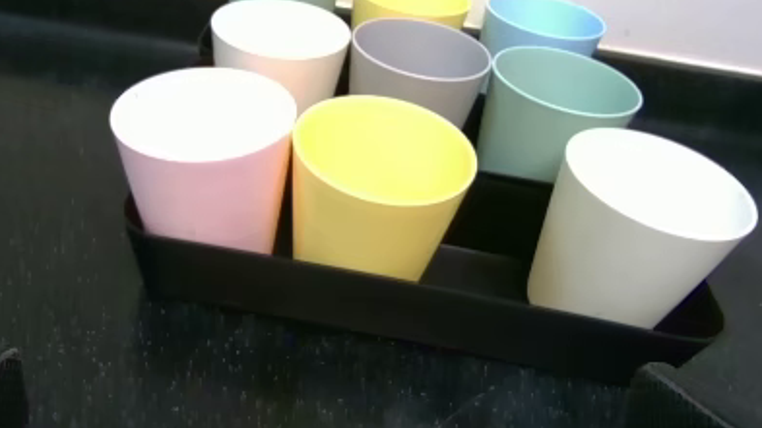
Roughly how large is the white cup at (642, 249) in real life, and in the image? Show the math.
Physical size ≈ 8.5 cm
Opposite edges: (624, 323), (670, 139)
Size in pixels = √((670 - 624)² + (323 - 139)²) = 190 px
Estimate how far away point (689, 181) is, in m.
0.269
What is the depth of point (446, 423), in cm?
25.6
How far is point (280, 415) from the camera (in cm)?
25.1
